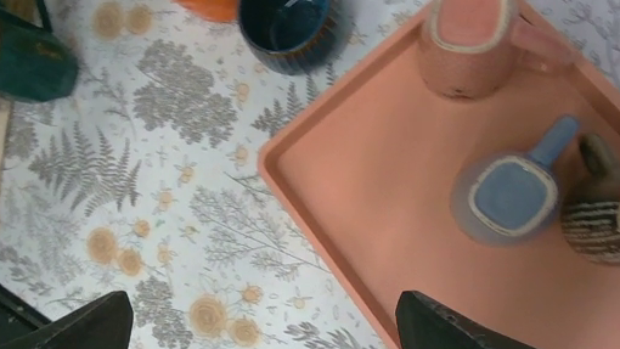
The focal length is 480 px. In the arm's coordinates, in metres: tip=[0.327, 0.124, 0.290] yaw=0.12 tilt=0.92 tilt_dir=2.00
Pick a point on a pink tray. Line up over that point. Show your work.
Pink tray: at (362, 168)
Going straight down, the gripper lands at: (382, 262)
Gap right in the picture ≈ -0.015 m
Gap up in the picture ≈ 0.077 m
Picture right, in the arm's axes = (cos(yaw), sin(yaw)) = (cos(0.12), sin(0.12)) = (0.993, 0.120)
Picture up, in the arm's axes = (-sin(yaw), cos(yaw)) = (-0.120, 0.993)
Move = gap right * picture right + gap up * picture up = -0.015 * (0.993, 0.120) + 0.077 * (-0.120, 0.993) = (-0.024, 0.075) m
New position = tip + move = (0.327, 0.124) + (-0.024, 0.075) = (0.303, 0.199) m
Length of the move = sqrt((-0.024)^2 + 0.075^2) = 0.079 m
Lined up before the move (within 0.02 m)? 0.079 >= 0.02, so no
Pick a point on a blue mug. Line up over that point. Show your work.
Blue mug: at (294, 26)
Going straight down, the gripper lands at: (382, 262)
Gap right in the picture ≈ -0.074 m
Gap up in the picture ≈ 0.206 m
Picture right, in the arm's axes = (cos(yaw), sin(yaw)) = (cos(0.12), sin(0.12)) = (0.993, 0.120)
Picture up, in the arm's axes = (-sin(yaw), cos(yaw)) = (-0.120, 0.993)
Move = gap right * picture right + gap up * picture up = -0.074 * (0.993, 0.120) + 0.206 * (-0.120, 0.993) = (-0.098, 0.196) m
New position = tip + move = (0.327, 0.124) + (-0.098, 0.196) = (0.229, 0.320) m
Length of the move = sqrt((-0.098)^2 + 0.196^2) = 0.219 m
Lined up before the move (within 0.02 m)? 0.219 >= 0.02, so no
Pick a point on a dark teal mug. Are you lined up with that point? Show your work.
Dark teal mug: at (16, 58)
Going straight down, the gripper lands at: (382, 262)
Gap right in the picture ≈ -0.314 m
Gap up in the picture ≈ 0.185 m
Picture right, in the arm's axes = (cos(yaw), sin(yaw)) = (cos(0.12), sin(0.12)) = (0.993, 0.120)
Picture up, in the arm's axes = (-sin(yaw), cos(yaw)) = (-0.120, 0.993)
Move = gap right * picture right + gap up * picture up = -0.314 * (0.993, 0.120) + 0.185 * (-0.120, 0.993) = (-0.334, 0.146) m
New position = tip + move = (0.327, 0.124) + (-0.334, 0.146) = (-0.007, 0.270) m
Length of the move = sqrt((-0.334)^2 + 0.146^2) = 0.365 m
Lined up (within 0.02 m)? 0.365 >= 0.02, so no
